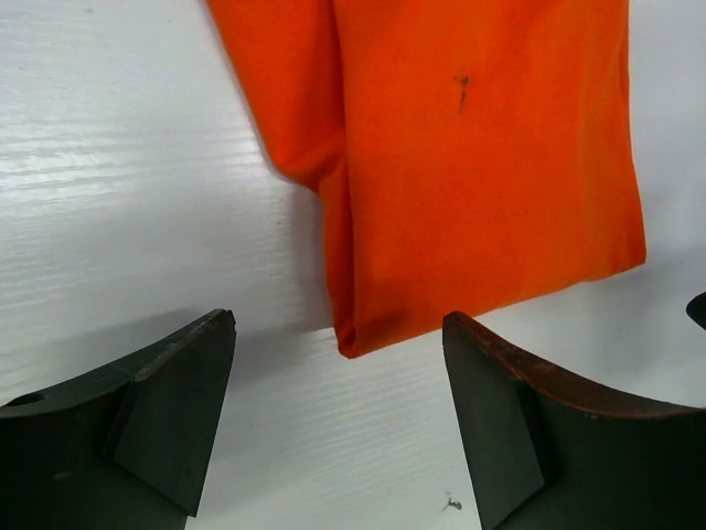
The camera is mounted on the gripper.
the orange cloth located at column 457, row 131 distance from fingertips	8.8 centimetres
